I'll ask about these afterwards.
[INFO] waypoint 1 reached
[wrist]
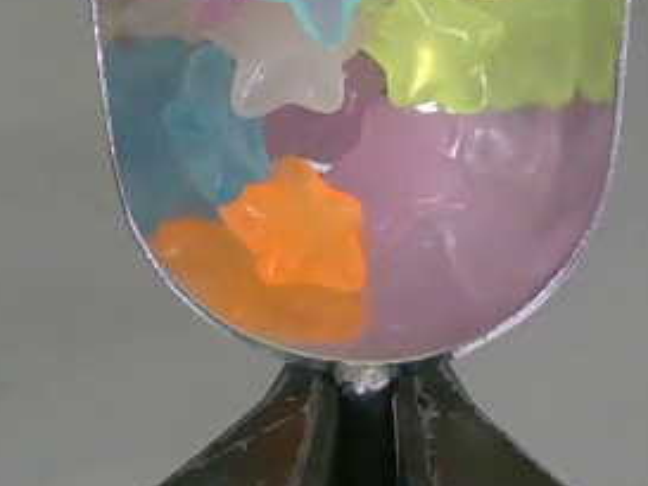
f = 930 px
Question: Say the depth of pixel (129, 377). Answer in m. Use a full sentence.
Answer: Pixel (129, 377) is at a depth of 0.350 meters.

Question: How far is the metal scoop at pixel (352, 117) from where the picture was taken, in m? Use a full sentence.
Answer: The range from the camera to the metal scoop at pixel (352, 117) is 0.104 meters.

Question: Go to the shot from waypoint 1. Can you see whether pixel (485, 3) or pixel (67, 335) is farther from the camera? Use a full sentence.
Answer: Of the two, pixel (485, 3) and pixel (67, 335), the farther is pixel (67, 335).

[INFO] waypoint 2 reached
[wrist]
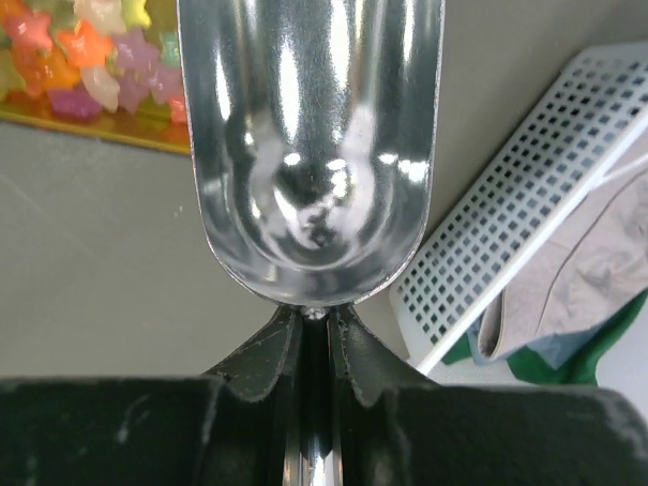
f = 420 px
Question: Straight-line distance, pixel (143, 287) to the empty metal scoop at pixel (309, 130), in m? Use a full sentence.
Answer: In the real scene, pixel (143, 287) and the empty metal scoop at pixel (309, 130) are separated by 0.234 meters, point to point.

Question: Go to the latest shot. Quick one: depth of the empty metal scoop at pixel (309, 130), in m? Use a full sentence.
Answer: The empty metal scoop at pixel (309, 130) lies at roughly 0.101 meters from the camera.

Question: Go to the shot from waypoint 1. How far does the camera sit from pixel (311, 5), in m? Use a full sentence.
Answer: From the lens, pixel (311, 5) is about 0.101 meters away.

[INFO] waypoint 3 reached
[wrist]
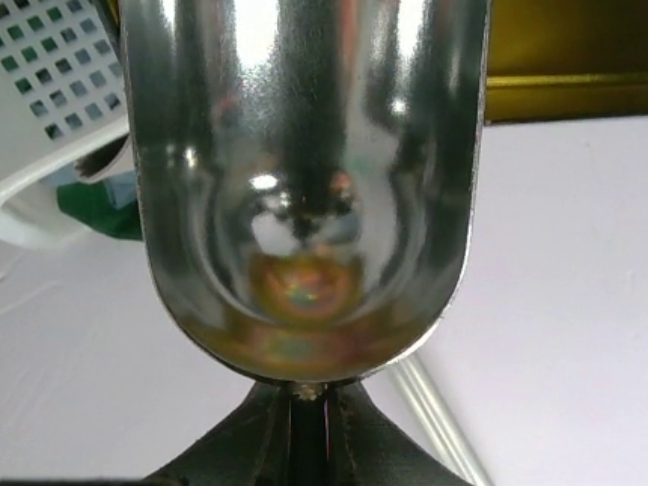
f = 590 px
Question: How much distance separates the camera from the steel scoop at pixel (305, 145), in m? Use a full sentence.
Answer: The z-distance from the camera to the steel scoop at pixel (305, 145) is 0.107 meters.

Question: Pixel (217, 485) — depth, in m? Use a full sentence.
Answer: The camera sees pixel (217, 485) at a depth of 0.069 meters.

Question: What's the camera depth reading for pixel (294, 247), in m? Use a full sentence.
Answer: The depth of pixel (294, 247) is 0.109 meters.

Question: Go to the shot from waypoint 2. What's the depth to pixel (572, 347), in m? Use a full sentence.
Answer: The depth of pixel (572, 347) is 0.440 meters.

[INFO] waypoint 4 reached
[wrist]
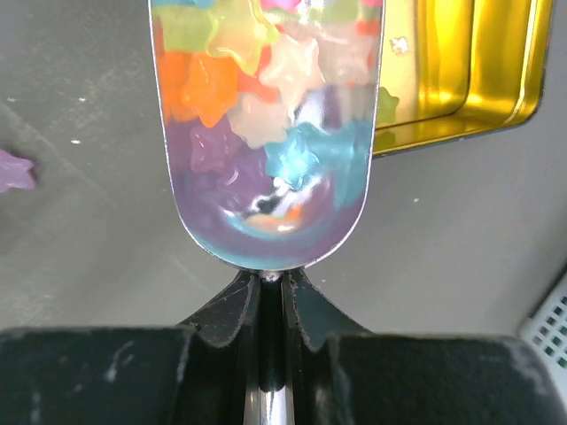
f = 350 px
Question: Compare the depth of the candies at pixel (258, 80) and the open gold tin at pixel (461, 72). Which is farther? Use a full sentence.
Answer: Between the candies at pixel (258, 80) and the open gold tin at pixel (461, 72), the greater distance from the camera belongs to the open gold tin.

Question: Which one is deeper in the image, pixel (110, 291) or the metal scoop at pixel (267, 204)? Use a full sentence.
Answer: Ranking the metal scoop at pixel (267, 204) and pixel (110, 291) by depth, the farther comes out as pixel (110, 291).

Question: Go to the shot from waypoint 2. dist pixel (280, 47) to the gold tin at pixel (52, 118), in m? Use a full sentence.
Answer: A string stretched from pixel (280, 47) to the gold tin at pixel (52, 118) would measure 0.130 meters.

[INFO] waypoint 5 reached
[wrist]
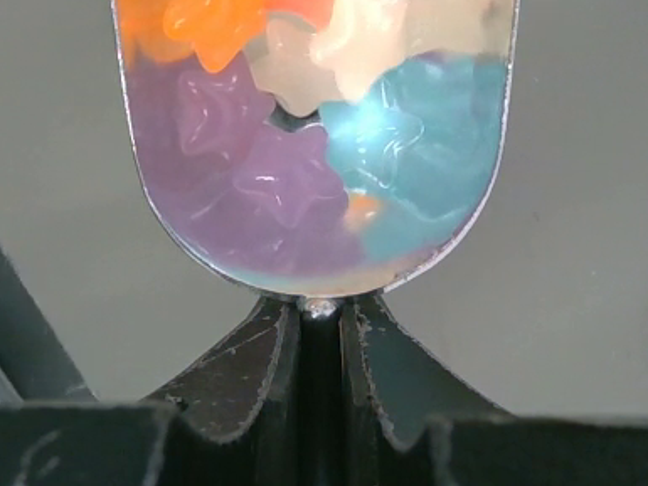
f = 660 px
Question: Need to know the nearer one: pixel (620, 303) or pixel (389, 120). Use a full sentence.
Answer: Between pixel (620, 303) and pixel (389, 120), the lens is nearest to pixel (389, 120).

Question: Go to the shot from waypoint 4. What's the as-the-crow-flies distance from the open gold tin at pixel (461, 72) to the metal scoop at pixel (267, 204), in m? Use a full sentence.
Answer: The 3D distance between the open gold tin at pixel (461, 72) and the metal scoop at pixel (267, 204) comes to 0.163 meters.

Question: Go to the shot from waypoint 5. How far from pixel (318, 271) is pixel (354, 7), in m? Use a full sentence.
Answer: The vector from pixel (354, 7) to pixel (318, 271) has a length of 0.043 meters.

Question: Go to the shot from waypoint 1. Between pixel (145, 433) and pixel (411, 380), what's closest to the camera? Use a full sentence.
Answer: Between pixel (145, 433) and pixel (411, 380), the lens is nearest to pixel (411, 380).

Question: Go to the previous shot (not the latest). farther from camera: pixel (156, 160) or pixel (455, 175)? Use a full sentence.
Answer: Between pixel (455, 175) and pixel (156, 160), the one that lies farther from the camera is pixel (455, 175).

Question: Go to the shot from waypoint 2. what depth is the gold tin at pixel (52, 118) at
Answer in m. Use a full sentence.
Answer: Judging by eye, the gold tin at pixel (52, 118) is 0.174 meters from the camera.

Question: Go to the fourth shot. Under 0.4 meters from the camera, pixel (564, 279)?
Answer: Yes

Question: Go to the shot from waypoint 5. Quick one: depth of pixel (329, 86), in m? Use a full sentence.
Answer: The photo places pixel (329, 86) at a depth of 0.103 meters.

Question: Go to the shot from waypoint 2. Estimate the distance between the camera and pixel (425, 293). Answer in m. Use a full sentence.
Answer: Judging by eye, pixel (425, 293) is 0.357 meters from the camera.

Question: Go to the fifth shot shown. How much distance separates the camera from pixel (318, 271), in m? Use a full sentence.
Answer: Pixel (318, 271) is at a depth of 0.111 meters.

